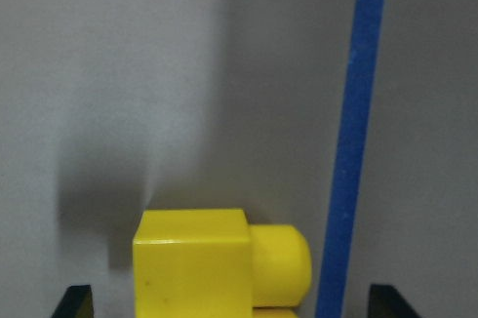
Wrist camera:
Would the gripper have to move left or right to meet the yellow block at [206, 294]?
left

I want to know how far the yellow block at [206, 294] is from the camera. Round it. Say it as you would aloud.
fourteen centimetres

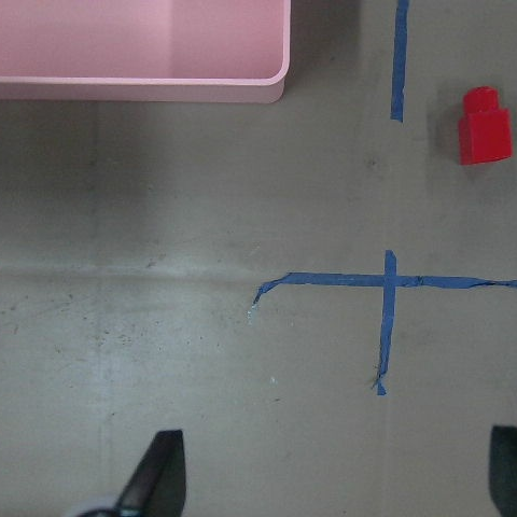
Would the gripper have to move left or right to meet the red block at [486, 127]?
right

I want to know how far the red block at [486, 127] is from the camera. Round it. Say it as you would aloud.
thirty-eight centimetres

